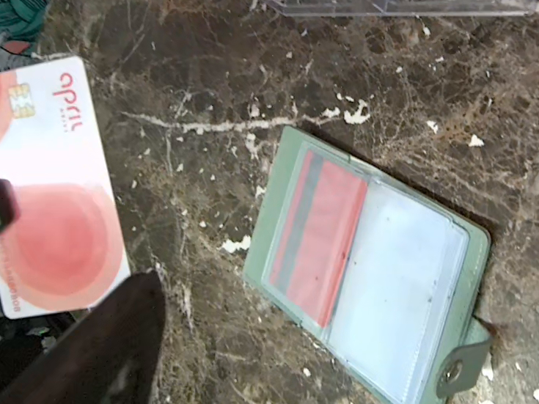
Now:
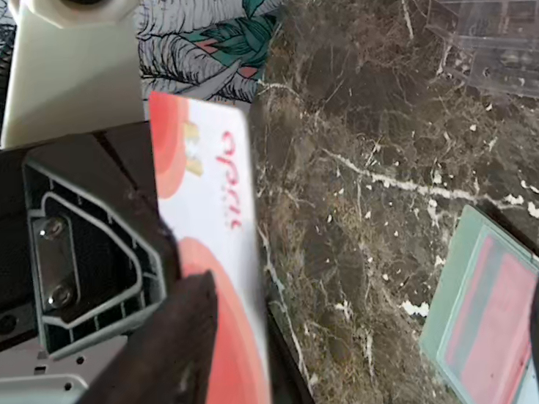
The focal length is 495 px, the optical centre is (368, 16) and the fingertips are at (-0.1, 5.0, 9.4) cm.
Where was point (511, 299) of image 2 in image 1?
[332, 203]
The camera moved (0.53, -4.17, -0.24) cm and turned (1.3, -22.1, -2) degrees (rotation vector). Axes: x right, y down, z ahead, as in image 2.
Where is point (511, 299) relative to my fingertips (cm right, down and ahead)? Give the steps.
Match in image 1: (332, 203)
Lens distortion: small, but non-square pixels can throw off triangulation
Depth by eye ~ 30.0 cm
Right of the camera ~ 8.7 cm
Down from the camera ~ 16.0 cm
Offset = (right, down, depth) - fingertips = (8.7, 16.0, 30.0) - (-0.1, 5.0, 9.4) = (8.8, 11.0, 20.6) cm
Between the fingers? no
